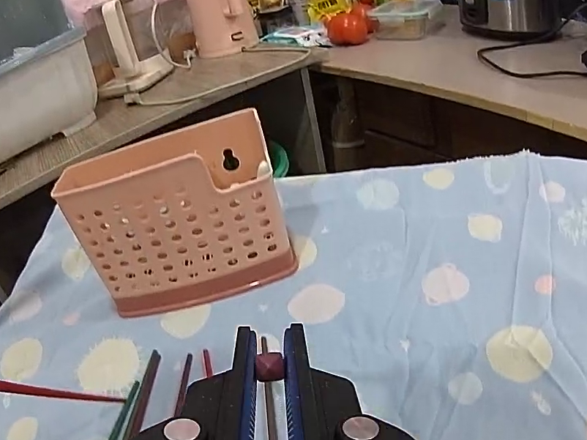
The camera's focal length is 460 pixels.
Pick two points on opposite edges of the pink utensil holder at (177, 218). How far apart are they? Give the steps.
Actual span ~ 15.9 cm
Edges: (150, 139), (200, 303)
Span in the image = sqrt((200 - 150)**2 + (303 - 139)**2) = 171 px
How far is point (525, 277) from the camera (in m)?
0.334
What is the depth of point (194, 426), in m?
0.078
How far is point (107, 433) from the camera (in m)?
0.315
